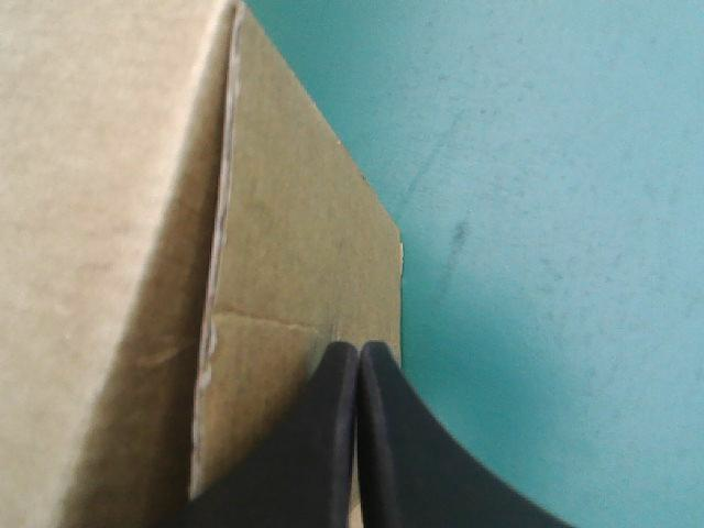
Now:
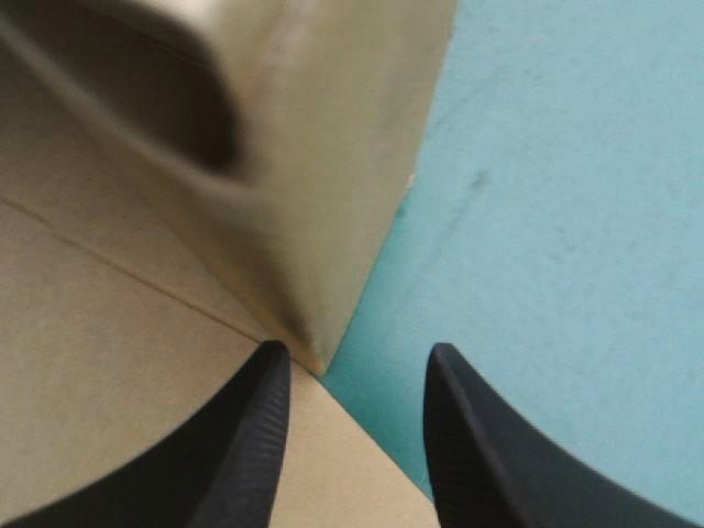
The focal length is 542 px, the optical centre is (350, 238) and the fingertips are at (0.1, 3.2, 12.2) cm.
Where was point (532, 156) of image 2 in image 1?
[504, 195]
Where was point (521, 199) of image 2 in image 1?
[502, 240]
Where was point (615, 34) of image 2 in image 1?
[564, 44]
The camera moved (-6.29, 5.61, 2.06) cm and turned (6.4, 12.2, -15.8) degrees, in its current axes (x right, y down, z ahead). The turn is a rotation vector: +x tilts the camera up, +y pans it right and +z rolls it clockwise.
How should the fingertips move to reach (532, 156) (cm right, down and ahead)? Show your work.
Same point in image 1: (504, 195)
Lens distortion: small
Without the rotation = (504, 195) rotated by (-6.4, -12.2, 15.8) degrees = (383, 282)
Shift in x = 383 - 532 = -149 px
Pixels from centre = 383 - 350 = 33 px
Depth = (focal length × move right - pixels from centre × move ahead) / shift = (542 × (-6.29) - 33 × 2.06) / (-149) = (-3409.18 - 67.98) / (-149) = -3477.16 / (-149) = 23.3 cm
Right of the camera = (x - centre x) × depth / focal length = (532 - 350) × 23.3 / 542 = 7.8 cm
Down from the camera = (y - centre y) × depth / focal length = (156 - 238) × 23.3 / 542 = -3.5 cm
From the fingertips = (right, down, depth) - fingertips = (7.8, -3.5, 23.3) - (0.1, 3.2, 12.2) = (7.7, -6.7, 11.1) cm
Would closing now pinch that exact spot? no
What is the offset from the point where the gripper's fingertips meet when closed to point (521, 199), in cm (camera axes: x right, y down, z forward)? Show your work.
Same point in image 1: (502, 240)
Lens distortion: small
Without the rotation = (502, 240) rotated by (-6.4, -12.2, 15.8) degrees = (371, 324)
Shift in x = 371 - 521 = -150 px
Pixels from centre = 371 - 350 = 21 px
Depth = (focal length × move right - pixels from centre × move ahead) / shift = (542 × (-6.29) - 21 × 2.06) / (-150) = (-3409.18 - 43.26) / (-150) = -3452.44 / (-150) = 23.0 cm
Right of the camera = (x - centre x) × depth / focal length = (521 - 350) × 23.0 / 542 = 7.3 cm
Down from the camera = (y - centre y) × depth / focal length = (199 - 238) × 23.0 / 542 = -1.7 cm
From the fingertips = (right, down, depth) - fingertips = (7.3, -1.7, 23.0) - (0.1, 3.2, 12.2) = (7.2, -4.9, 10.8) cm
Would closing now pinch that exact spot? no
